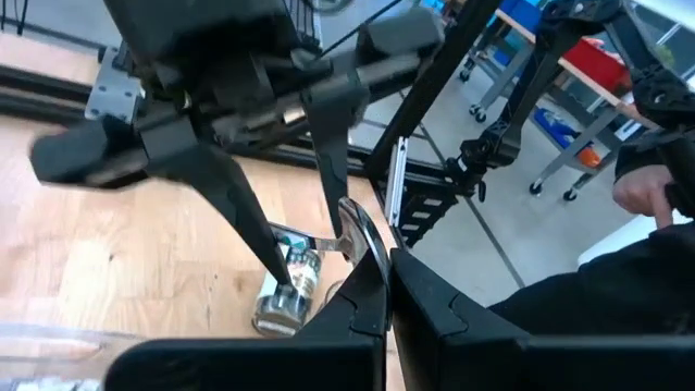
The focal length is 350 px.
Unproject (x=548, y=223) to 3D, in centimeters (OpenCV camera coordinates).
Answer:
(167.4, 23.5, 290.0)

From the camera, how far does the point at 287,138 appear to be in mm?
548

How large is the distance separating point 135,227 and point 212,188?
28.7 centimetres

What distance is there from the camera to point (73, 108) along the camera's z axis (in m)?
0.44

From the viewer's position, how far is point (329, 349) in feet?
0.11

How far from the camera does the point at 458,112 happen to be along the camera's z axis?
3.73m

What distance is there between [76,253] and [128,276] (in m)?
0.05

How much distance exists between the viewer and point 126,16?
11.5 cm

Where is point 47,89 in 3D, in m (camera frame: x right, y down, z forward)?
(-0.380, -0.134, 0.445)

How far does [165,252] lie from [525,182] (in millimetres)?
3446

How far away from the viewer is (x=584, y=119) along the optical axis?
10.964ft

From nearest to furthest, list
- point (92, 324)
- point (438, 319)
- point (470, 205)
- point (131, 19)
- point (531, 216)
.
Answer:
point (438, 319) < point (131, 19) < point (92, 324) < point (470, 205) < point (531, 216)

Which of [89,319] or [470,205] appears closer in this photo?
[89,319]

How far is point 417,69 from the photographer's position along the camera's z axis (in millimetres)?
195

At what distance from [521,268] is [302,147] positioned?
84.10 inches

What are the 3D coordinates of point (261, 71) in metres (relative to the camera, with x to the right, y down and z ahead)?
(-0.038, -0.055, 0.157)

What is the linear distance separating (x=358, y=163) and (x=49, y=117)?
1.455ft

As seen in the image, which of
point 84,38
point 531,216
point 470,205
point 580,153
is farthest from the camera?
point 580,153

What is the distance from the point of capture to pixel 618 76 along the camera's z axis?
8.592 feet

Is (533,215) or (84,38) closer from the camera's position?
(84,38)

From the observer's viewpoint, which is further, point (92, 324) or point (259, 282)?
point (259, 282)

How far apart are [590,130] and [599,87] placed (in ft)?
1.42

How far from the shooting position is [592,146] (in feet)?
10.48
